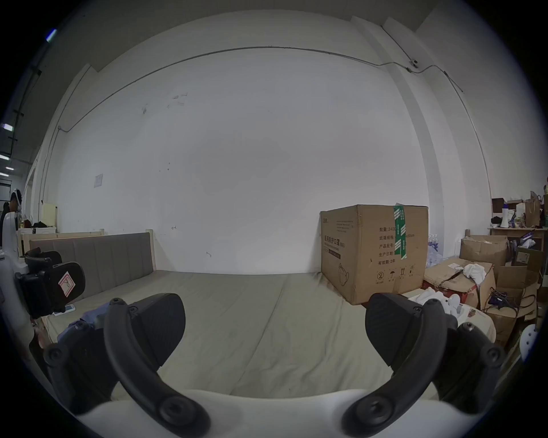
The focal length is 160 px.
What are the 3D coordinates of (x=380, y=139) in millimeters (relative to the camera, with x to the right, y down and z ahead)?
(1112, -840, 1324)

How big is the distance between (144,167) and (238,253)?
4.316 ft

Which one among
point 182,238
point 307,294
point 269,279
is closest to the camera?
point 307,294

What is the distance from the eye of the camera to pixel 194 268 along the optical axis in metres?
1.26

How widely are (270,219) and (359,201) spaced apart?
0.80 meters

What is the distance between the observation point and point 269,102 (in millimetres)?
1307

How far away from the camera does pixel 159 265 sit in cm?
124.8

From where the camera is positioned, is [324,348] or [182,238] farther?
[182,238]

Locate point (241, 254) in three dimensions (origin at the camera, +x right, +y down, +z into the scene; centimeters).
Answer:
(-26.2, 28.3, 127.4)

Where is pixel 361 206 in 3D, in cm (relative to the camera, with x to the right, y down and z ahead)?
(40.8, -6.1, 68.0)

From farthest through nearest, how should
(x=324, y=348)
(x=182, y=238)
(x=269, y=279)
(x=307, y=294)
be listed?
(x=182, y=238) → (x=269, y=279) → (x=307, y=294) → (x=324, y=348)

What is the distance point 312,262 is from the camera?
1.28m

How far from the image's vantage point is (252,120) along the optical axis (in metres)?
1.30

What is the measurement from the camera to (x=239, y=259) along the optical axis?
1272 mm

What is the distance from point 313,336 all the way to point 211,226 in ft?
3.60

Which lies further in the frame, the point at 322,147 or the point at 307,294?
the point at 322,147

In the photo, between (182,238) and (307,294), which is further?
(182,238)

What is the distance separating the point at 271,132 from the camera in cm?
130.0

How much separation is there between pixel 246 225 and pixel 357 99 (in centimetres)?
180.1

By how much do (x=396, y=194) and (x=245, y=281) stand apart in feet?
5.30

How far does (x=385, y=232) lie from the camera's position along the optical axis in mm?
674

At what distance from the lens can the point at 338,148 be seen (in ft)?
4.29

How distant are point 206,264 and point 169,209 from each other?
0.60 m
